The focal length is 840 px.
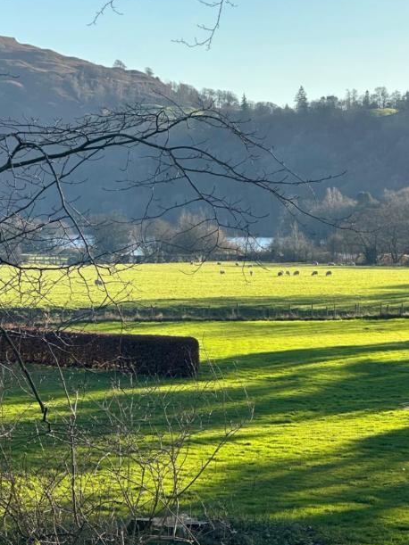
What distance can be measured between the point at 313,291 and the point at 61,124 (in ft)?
191

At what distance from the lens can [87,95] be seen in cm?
627

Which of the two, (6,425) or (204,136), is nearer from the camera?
(204,136)

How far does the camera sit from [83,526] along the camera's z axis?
4881mm

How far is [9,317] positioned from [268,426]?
508 inches

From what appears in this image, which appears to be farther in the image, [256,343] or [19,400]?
[256,343]

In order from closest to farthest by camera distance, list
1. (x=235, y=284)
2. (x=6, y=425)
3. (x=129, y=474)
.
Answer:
(x=129, y=474) → (x=6, y=425) → (x=235, y=284)

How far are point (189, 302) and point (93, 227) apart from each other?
45.2 metres

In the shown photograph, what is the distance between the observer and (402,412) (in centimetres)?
1853

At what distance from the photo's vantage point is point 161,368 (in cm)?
2399

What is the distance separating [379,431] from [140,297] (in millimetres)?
33103

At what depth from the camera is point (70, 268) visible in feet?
12.4

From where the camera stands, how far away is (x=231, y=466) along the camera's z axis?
13565 mm

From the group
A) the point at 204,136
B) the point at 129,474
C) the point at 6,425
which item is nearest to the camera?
the point at 204,136

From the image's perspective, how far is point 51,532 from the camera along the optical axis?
6.04 m

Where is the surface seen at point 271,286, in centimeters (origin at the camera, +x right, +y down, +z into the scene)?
(538, 115, 6793)

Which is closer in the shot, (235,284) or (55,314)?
(55,314)

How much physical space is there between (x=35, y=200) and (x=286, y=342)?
28744mm

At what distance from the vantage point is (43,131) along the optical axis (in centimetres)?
355

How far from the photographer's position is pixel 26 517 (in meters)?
5.52

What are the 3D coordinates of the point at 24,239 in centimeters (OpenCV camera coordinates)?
(-86, -16, 398)

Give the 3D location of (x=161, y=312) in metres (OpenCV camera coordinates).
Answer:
(-2.15, 1.99, 41.74)

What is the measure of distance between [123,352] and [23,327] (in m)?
19.2
